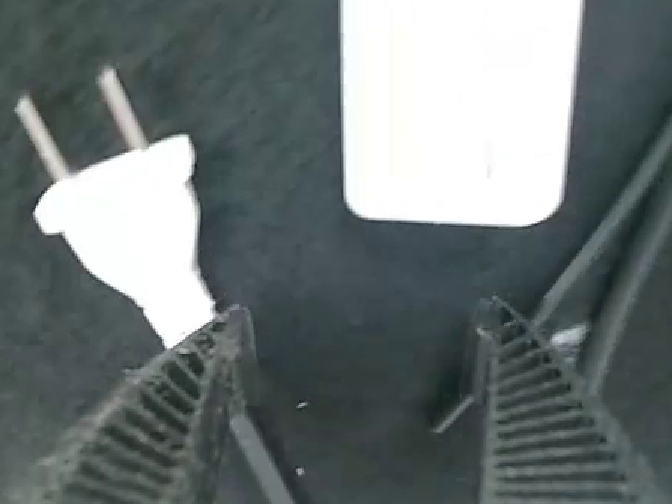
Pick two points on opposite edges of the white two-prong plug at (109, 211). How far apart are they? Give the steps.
Physical size ≈ 2.6 cm
Opposite edges: (38, 224), (195, 197)
Size in pixels = √((195 − 38)² + (224 − 197)²) = 159 px
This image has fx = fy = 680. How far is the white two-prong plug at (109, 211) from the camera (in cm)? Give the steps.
Distance = focal length × physical size / size in pixels = 680 × 2.6 / 159 = 11.1 cm
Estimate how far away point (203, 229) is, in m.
0.120
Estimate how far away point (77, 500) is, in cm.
8.4
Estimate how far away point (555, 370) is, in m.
0.103
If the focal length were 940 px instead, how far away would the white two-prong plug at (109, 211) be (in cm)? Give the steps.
Distance = focal length × physical size / size in pixels = 940 × 2.6 / 159 = 15.4 cm
